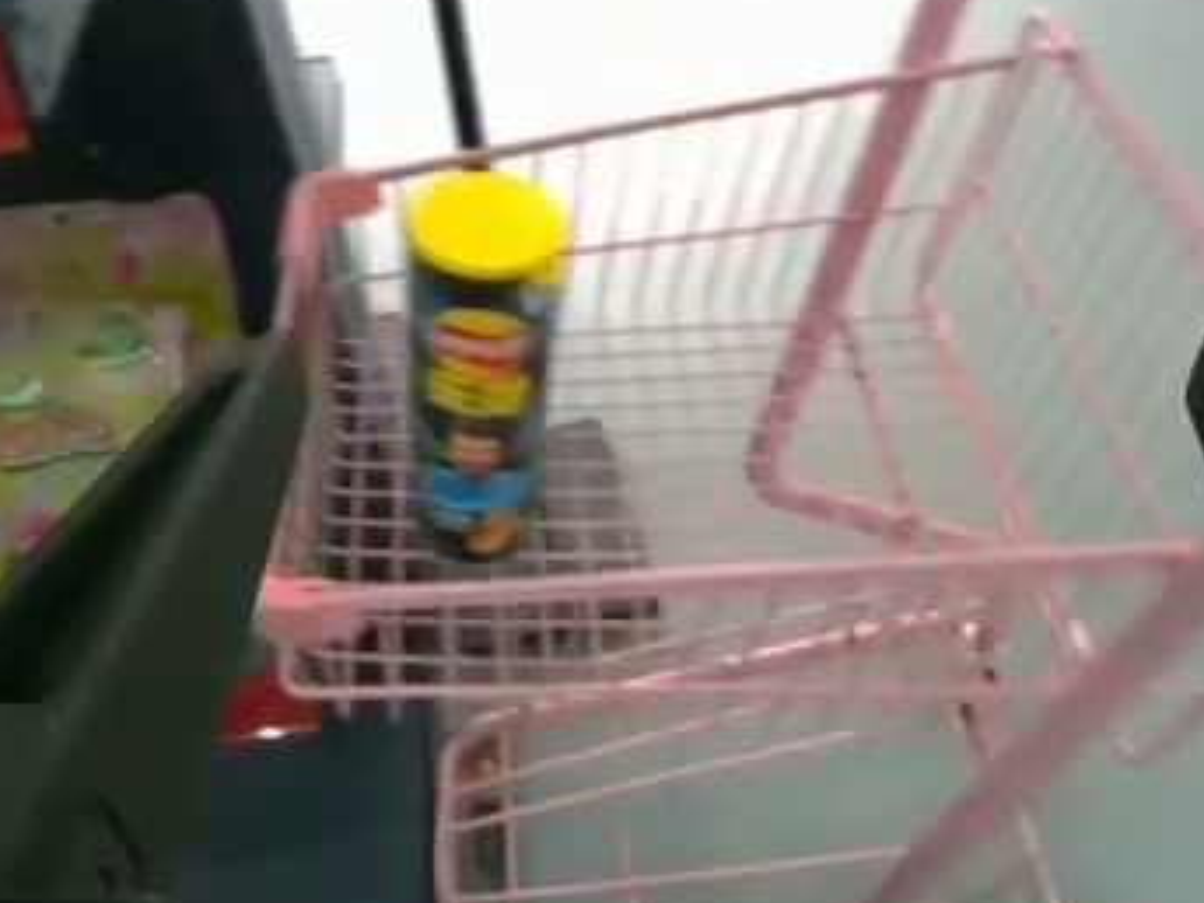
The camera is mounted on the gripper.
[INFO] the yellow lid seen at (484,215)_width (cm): 6.6
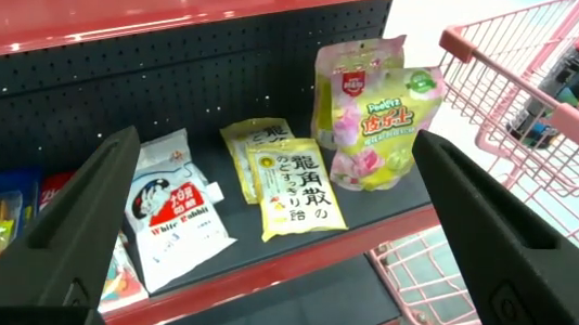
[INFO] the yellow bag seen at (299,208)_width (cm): 12.2
